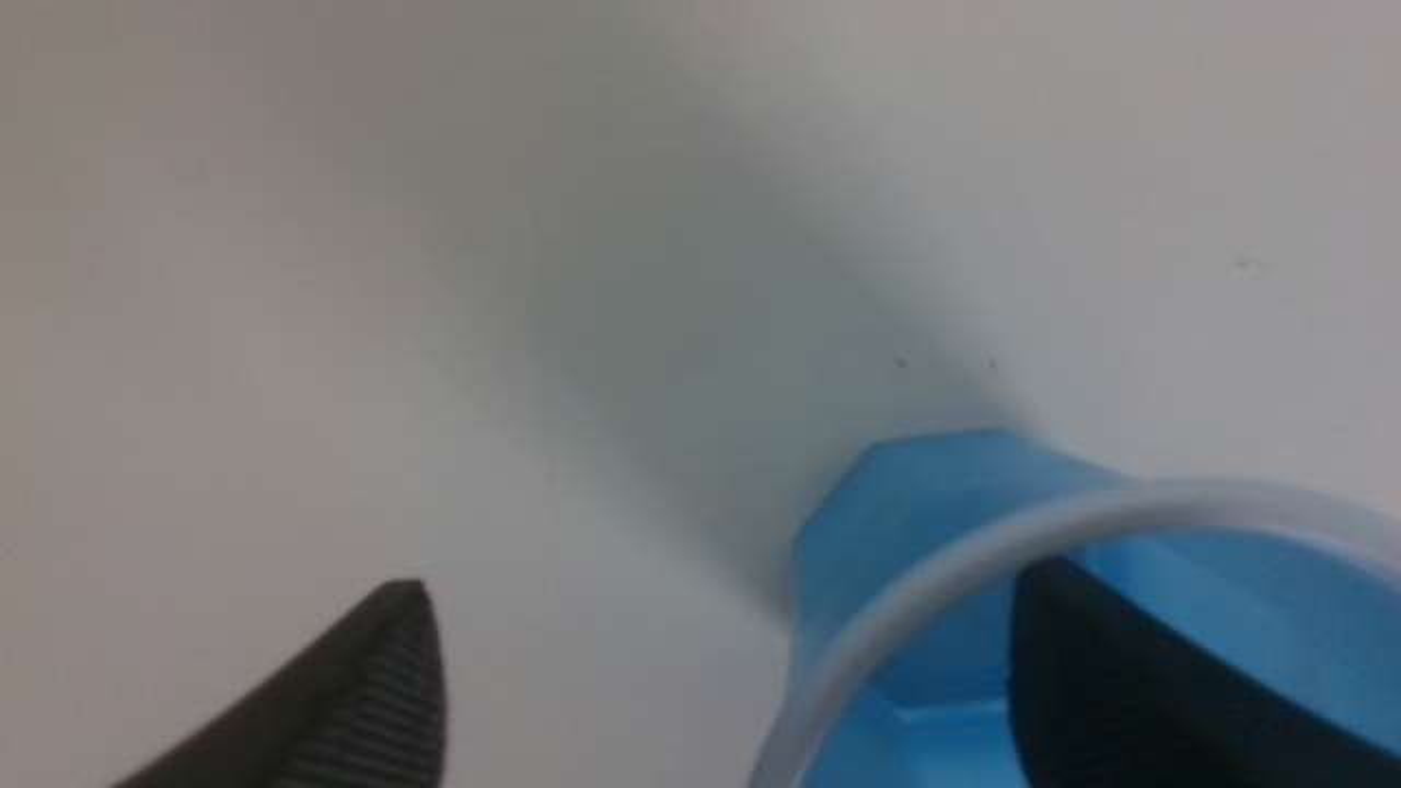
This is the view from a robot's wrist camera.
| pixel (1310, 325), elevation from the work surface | 0 millimetres |
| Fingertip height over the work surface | 41 millimetres |
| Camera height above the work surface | 155 millimetres |
